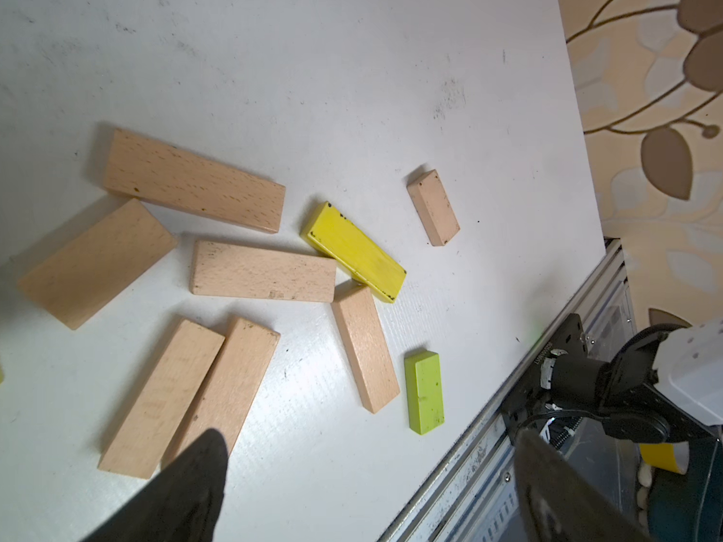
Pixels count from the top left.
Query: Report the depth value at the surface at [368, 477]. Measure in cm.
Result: 26
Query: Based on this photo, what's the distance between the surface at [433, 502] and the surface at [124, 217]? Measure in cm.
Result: 32
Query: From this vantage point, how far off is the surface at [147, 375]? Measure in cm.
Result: 18
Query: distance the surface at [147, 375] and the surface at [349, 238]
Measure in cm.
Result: 14
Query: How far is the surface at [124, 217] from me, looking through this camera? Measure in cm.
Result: 16
